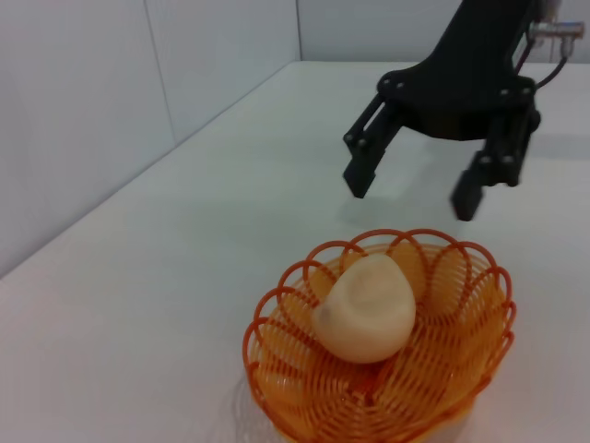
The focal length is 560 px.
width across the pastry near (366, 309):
6 cm.
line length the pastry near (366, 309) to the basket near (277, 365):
5 cm.
